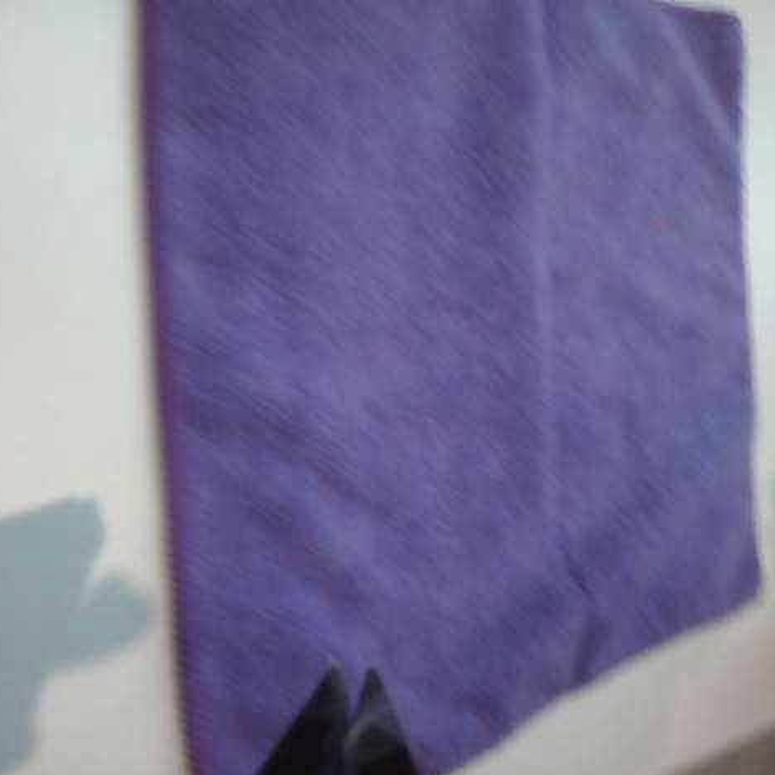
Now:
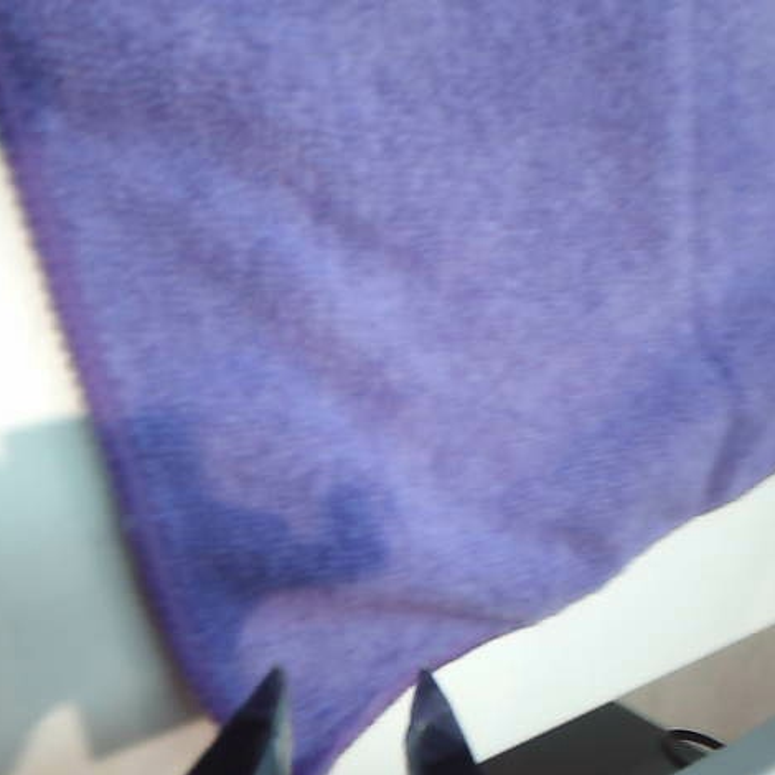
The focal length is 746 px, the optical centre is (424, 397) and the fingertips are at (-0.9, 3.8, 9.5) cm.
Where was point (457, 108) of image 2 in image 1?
[414, 421]
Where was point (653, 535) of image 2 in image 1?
[534, 705]
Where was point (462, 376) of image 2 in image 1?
[406, 586]
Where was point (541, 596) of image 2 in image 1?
[454, 751]
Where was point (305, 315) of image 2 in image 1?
[315, 546]
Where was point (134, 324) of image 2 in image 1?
[212, 550]
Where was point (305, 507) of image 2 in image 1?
[299, 676]
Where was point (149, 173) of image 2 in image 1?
[235, 461]
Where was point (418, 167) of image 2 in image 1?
[389, 455]
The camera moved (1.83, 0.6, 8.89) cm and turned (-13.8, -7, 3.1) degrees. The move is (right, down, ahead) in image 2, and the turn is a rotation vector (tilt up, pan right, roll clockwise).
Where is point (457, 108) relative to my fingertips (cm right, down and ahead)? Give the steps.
Same point in image 1: (414, 421)
Lens distortion: small
Corrected for the turn = (414, 421) rotated by (13.8, 7, -3.1) degrees = (503, 236)
Parallax in y = 236 - 108 = 128 px
Pixels from centre = 236 - 397 = -161 px
Depth = (focal length * move down - pixels from centre * move ahead) / parallax = (746 * 0.6 - (-161) * 8.89) / 128 = (447.6 - (-1431.29)) / 128 = 1878.89 / 128 = 14.7 cm
Right of the camera = (x - centre x) * depth / focal length = (457 - 424) * 14.7 / 746 = 0.7 cm
Down from the camera = (y - centre y) * depth / focal length = (108 - 397) * 14.7 / 746 = -5.7 cm
From the fingertips = (right, down, depth) - fingertips = (0.7, -5.7, 14.7) - (-0.9, 3.8, 9.5) = (1.6, -9.5, 5.2) cm
If I closed now, would that point be between the fingertips? no
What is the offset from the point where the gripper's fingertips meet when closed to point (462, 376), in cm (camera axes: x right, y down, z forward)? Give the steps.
Same point in image 1: (406, 586)
Lens distortion: small
Corrected for the turn = (406, 586) rotated by (13.8, 7, -3.1) degrees = (502, 401)
Parallax in x = 502 - 462 = 40 px
Pixels from centre = 502 - 424 = 78 px
Depth = (focal length * move right - pixels from centre * move ahead) / parallax = (746 * 1.83 - 78 * 8.89) / 40 = (1365.18 - 693.42) / 40 = 671.76 / 40 = 16.8 cm
Right of the camera = (x - centre x) * depth / focal length = (462 - 424) * 16.8 / 746 = 0.9 cm
Down from the camera = (y - centre y) * depth / focal length = (376 - 397) * 16.8 / 746 = -0.5 cm
From the fingertips = (right, down, depth) - fingertips = (0.9, -0.5, 16.8) - (-0.9, 3.8, 9.5) = (1.8, -4.3, 7.3) cm
If I closed now, would that point be between the fingertips? no
